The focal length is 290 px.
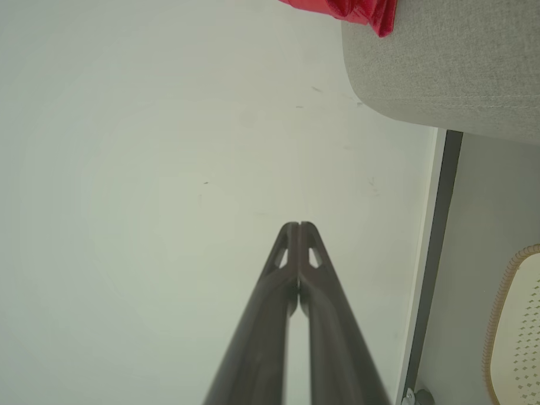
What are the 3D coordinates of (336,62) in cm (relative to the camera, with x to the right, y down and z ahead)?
(12.8, -27.1, 56.1)

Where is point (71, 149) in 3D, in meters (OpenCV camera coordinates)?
(-0.393, -0.105, 0.633)

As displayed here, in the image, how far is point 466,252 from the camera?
62.6 centimetres

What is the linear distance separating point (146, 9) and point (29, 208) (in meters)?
0.478

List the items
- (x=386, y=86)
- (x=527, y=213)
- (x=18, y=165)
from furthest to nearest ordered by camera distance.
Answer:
(x=18, y=165) → (x=527, y=213) → (x=386, y=86)

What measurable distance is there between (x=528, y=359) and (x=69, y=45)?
0.945 m

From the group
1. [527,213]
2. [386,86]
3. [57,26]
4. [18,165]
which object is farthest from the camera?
[18,165]

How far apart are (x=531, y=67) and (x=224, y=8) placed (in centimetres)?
53.0

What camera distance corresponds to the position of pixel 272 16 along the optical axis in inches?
21.20

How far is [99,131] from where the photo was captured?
0.620 meters

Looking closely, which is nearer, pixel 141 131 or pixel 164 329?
pixel 141 131

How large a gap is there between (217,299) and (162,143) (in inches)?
16.08

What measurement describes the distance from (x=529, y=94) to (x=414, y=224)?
593 mm

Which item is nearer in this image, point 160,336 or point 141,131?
point 141,131

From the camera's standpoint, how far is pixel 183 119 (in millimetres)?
611

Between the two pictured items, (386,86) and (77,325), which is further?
(77,325)

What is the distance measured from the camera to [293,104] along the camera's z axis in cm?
59.2

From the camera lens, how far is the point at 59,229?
0.696 m

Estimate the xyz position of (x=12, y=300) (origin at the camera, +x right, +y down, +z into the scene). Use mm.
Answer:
(-637, 244, 762)

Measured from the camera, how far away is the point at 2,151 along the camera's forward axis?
24.79 inches

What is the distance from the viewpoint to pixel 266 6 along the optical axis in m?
0.533

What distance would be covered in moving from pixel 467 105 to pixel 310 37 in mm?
423

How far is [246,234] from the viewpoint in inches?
27.68
